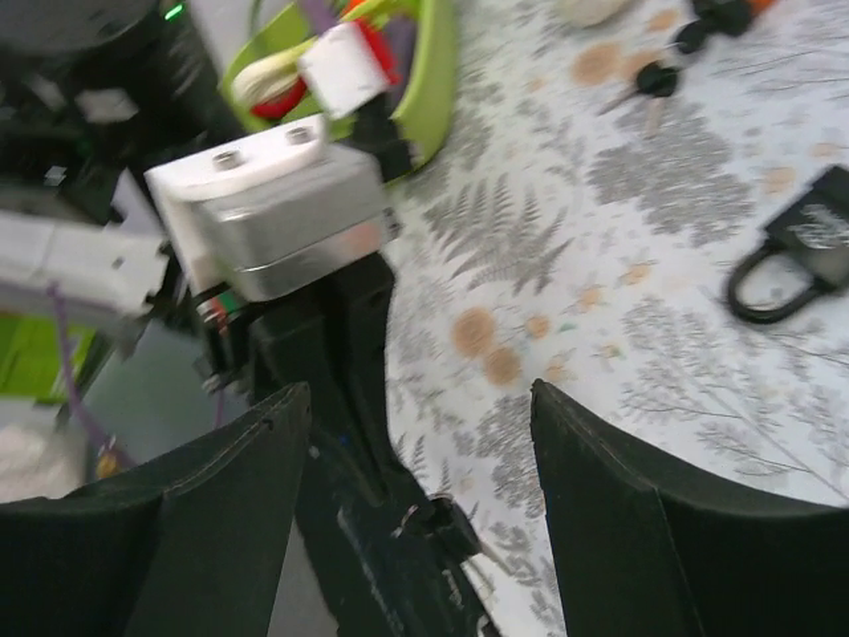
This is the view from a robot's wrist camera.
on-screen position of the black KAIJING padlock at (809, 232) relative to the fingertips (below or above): above
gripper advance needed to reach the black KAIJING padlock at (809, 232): 5.2 in
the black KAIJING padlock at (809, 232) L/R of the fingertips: right
